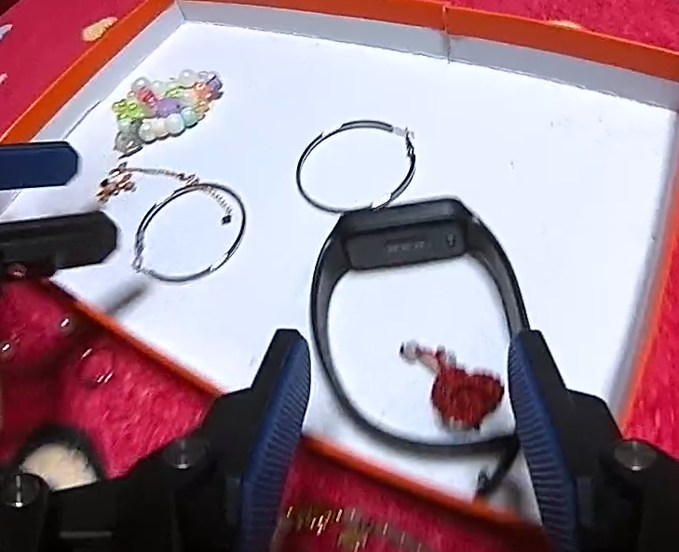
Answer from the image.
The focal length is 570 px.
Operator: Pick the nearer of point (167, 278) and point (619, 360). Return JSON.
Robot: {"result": "point (619, 360)"}
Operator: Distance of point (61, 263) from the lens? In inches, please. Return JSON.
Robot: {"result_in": 6.9}
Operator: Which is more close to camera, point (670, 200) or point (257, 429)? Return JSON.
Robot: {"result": "point (257, 429)"}
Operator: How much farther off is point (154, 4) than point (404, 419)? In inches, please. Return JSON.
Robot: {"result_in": 5.4}
